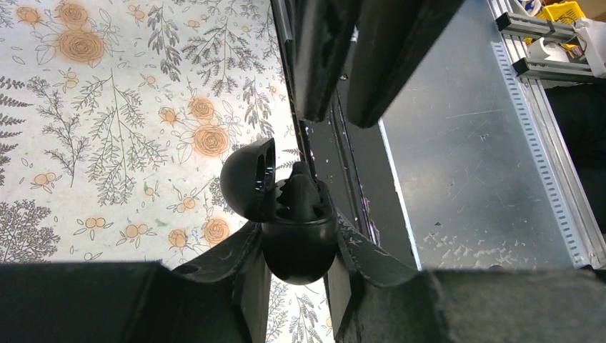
How far does pixel (61, 26) lie from the point of view of this shot? A rough figure will do. The camera is 333 millimetres from pixel (61, 26).
Between the charging case at (299, 239) and pixel (21, 117), which is further from where the shot was taken? Pixel (21, 117).
How far is pixel (186, 58) from where the picture was taken? A rough figure will do. Around 377 millimetres.
Need depth of the hinged lid at (246, 179) from the camera. A rough figure will do. 94 millimetres, roughly.
